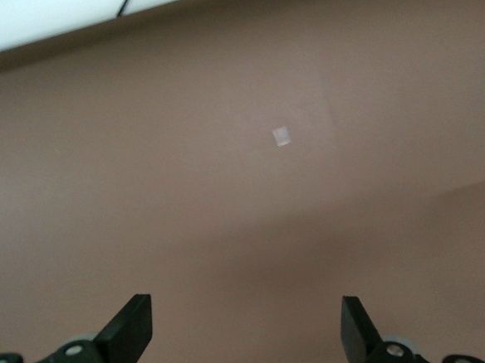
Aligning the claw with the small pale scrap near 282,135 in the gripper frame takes 3.5cm right and 10.7cm up.
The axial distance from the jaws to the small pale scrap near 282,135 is 40.5cm.
